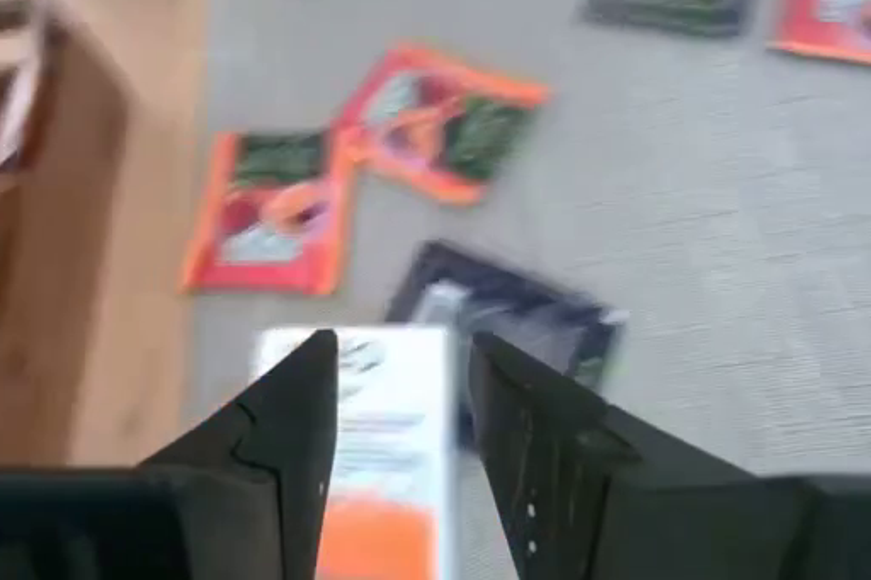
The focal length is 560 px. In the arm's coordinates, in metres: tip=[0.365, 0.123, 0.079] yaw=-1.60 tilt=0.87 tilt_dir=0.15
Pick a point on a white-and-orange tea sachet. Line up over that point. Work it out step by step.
White-and-orange tea sachet: at (383, 436)
Spot straight below the gripper: (434, 429)
Gap right in the picture ≈ -0.014 m
Gap up in the picture ≈ -0.001 m
Picture right, in the arm's axes = (cos(yaw), sin(yaw)) = (cos(-1.60), sin(-1.60)) = (-0.029, -1.000)
Picture up, in the arm's axes = (-sin(yaw), cos(yaw)) = (1.000, -0.029)
Move = gap right × picture right + gap up × picture up = -0.014 × (-0.029, -1.000) + (-0.001) × (1.000, -0.029) = (-0.001, 0.014) m
New position = tip + move = (0.365, 0.123) + (-0.001, 0.014) = (0.364, 0.137) m
Length of the move = √((-0.001)² + 0.014²) = 0.014 m
Lined up before the move (within 0.02 m)? 0.014 < 0.02, so yes
